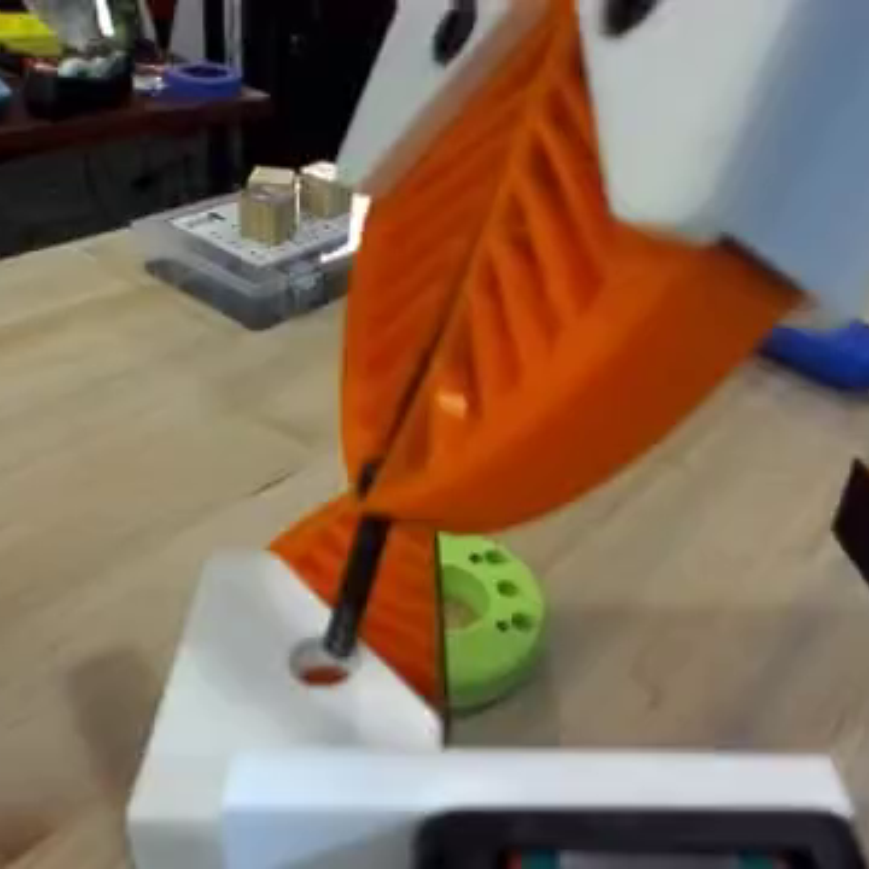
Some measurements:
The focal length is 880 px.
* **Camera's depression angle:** 35 degrees
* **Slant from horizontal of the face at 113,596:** 0 degrees
